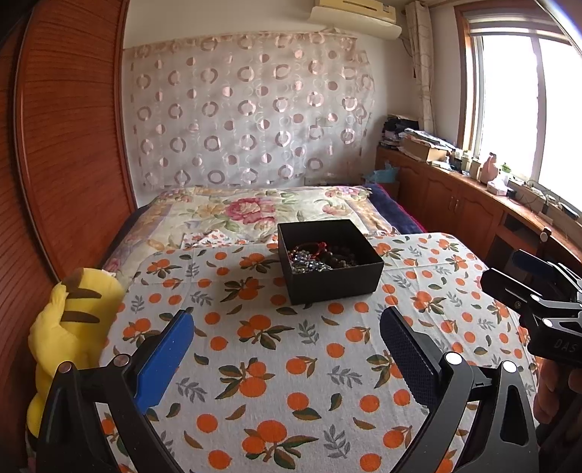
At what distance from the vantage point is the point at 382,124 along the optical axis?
203.9 centimetres

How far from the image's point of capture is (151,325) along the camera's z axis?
0.253 metres

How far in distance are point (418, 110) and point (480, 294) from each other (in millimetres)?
2218

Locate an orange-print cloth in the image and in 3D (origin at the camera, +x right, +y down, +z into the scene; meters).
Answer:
(272,351), at (-0.021, 0.129, 0.240)

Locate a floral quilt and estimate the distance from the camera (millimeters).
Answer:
(250,211), 1183 millimeters

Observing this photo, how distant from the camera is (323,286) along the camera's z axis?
0.951ft

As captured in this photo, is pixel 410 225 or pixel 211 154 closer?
pixel 410 225

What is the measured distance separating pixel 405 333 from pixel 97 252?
1101mm

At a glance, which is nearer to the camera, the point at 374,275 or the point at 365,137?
the point at 374,275

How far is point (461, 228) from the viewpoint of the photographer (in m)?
1.248

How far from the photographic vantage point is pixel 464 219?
1.204 meters

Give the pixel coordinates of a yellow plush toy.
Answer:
[70,328]

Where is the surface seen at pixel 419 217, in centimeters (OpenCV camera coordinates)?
(103.5, -16.0, 166.6)

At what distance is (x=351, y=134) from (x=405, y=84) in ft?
2.944

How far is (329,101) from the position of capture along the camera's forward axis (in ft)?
6.079

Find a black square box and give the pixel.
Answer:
(329, 263)

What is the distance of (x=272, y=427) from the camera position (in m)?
0.162

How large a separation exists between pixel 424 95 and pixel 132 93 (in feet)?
8.728

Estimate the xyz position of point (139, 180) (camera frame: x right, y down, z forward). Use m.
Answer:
(-1.461, -0.561, 1.870)

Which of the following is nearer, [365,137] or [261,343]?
[261,343]

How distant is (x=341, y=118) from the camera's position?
6.377 ft
